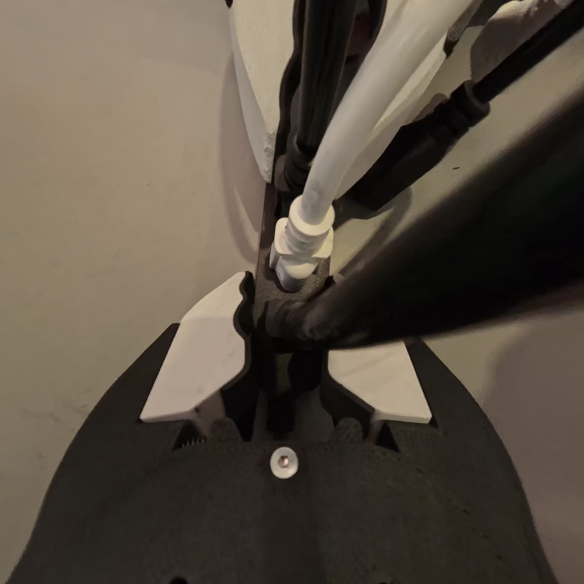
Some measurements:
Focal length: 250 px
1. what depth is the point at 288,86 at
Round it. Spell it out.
nine centimetres
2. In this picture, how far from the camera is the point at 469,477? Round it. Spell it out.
five centimetres
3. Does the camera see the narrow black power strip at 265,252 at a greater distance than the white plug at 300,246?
yes
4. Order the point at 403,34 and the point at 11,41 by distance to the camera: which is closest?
the point at 403,34
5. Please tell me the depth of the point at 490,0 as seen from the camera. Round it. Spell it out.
seventeen centimetres
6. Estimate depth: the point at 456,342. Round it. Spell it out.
fifteen centimetres
